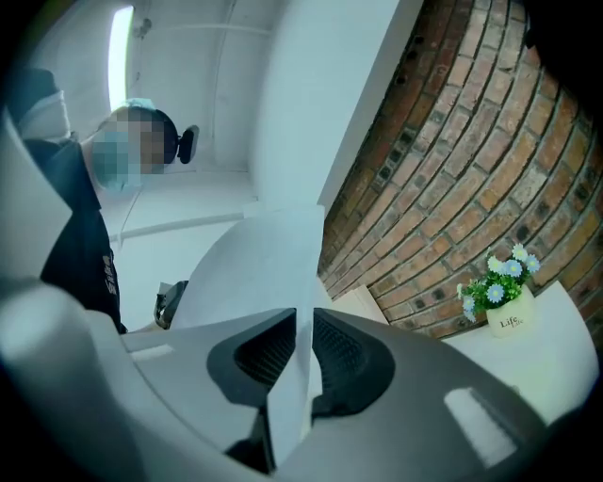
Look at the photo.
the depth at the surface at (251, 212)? The surface at (251, 212) sits about 123.0 cm away.
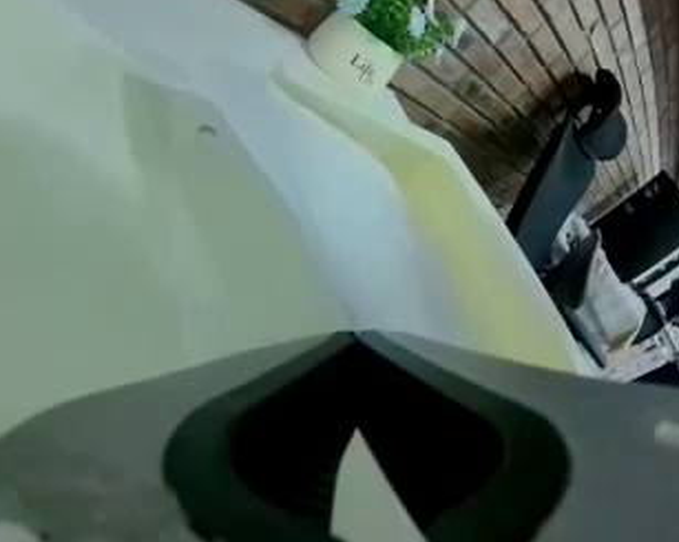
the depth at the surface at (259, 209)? The surface at (259, 209) sits about 20.0 cm away.
